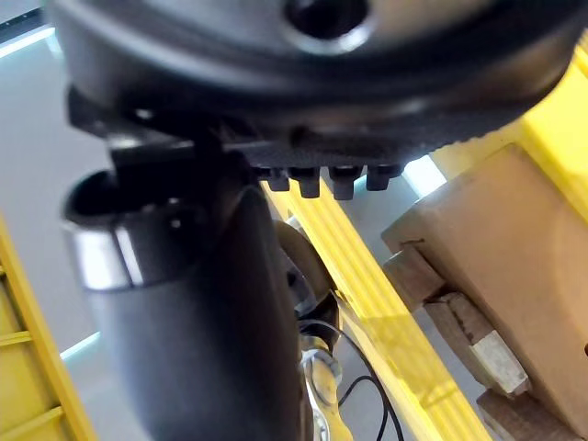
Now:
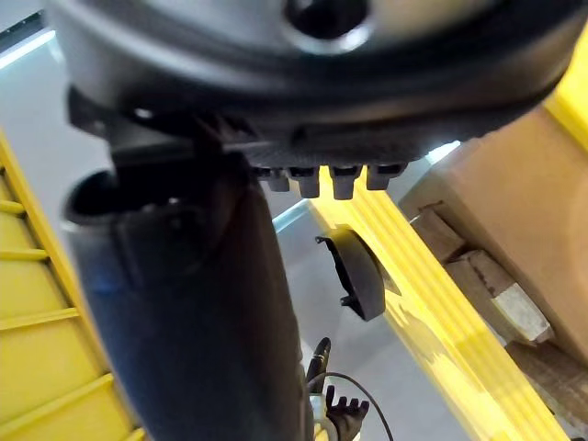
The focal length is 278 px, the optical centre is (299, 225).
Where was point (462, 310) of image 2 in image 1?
[438, 371]
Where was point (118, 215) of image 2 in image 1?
on the gripper
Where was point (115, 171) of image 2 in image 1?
on the gripper
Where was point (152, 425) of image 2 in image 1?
on the gripper
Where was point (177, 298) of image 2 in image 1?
on the gripper
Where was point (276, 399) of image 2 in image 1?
on the gripper
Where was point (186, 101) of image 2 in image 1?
on the gripper
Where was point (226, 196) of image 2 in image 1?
on the gripper
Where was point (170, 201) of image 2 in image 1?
on the gripper
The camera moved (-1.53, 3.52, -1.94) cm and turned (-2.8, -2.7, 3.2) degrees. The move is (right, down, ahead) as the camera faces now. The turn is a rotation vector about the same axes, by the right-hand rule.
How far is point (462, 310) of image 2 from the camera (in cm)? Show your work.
Same point in image 1: (438, 371)
Lens distortion: small
Without the rotation = (438, 371) rotated by (2.8, 2.7, -3.2) degrees = (459, 349)
Shift in y = 349 - 310 = 39 px
Pixels from centre = 349 - 225 = 124 px
Depth = (focal length * move down - pixels from centre * move ahead) / shift = (278 * 3.52 - 124 * (-1.94)) / 39 = (978.56 - (-240.56)) / 39 = 1219.12 / 39 = 31.3 cm
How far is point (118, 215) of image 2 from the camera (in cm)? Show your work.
Same point in image 1: it moves with the camera, so can't triangulate
Estimated depth: about 4.5 cm
